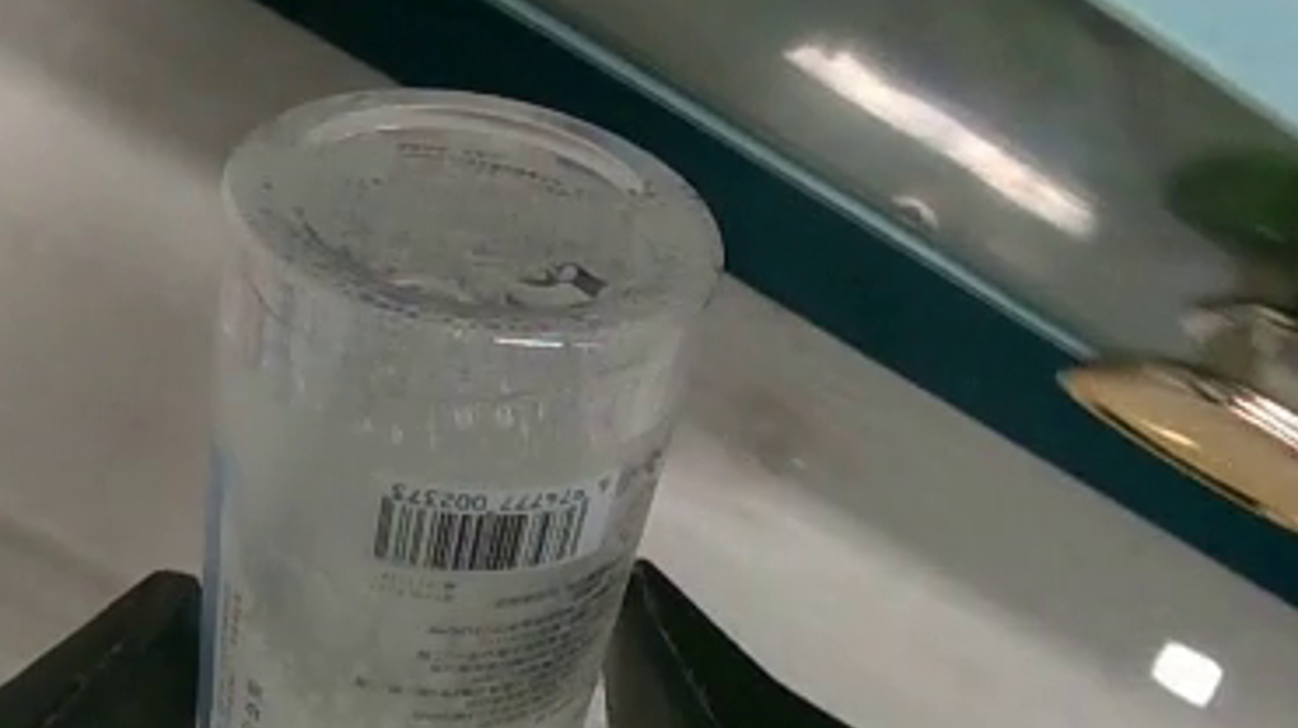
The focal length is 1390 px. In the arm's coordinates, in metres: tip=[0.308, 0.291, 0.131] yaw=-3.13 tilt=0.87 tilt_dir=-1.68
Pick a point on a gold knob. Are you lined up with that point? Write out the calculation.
Gold knob: at (1268, 421)
Going straight down, the gripper lands at: (402, 591)
Gap right in the picture ≈ 0.085 m
Gap up in the picture ≈ 0.018 m
Picture right, in the arm's axes = (cos(yaw), sin(yaw)) = (cos(-3.13), sin(-3.13)) = (-1.000, -0.012)
Picture up, in the arm's axes = (-sin(yaw), cos(yaw)) = (0.012, -1.000)
Move = gap right × picture right + gap up × picture up = 0.085 × (-1.000, -0.012) + 0.018 × (0.012, -1.000) = (-0.085, -0.019) m
New position = tip + move = (0.308, 0.291) + (-0.085, -0.019) = (0.223, 0.272) m
Distance to move = √((-0.085)² + (-0.019)²) = 0.087 m
Lined up (within 0.02 m)? 0.087 ≥ 0.02, so no
